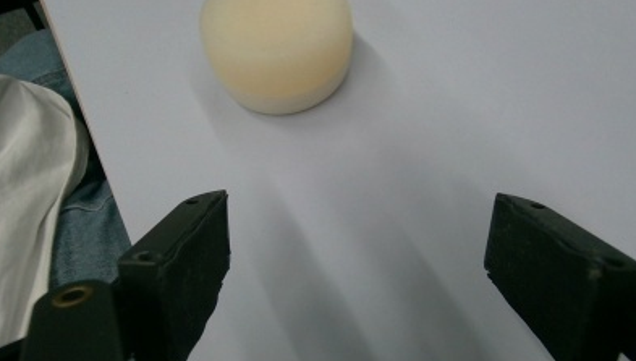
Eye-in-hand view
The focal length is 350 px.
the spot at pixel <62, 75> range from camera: 35 cm
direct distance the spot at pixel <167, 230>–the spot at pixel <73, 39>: 19 cm
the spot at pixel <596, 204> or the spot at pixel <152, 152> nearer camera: The spot at pixel <596, 204>
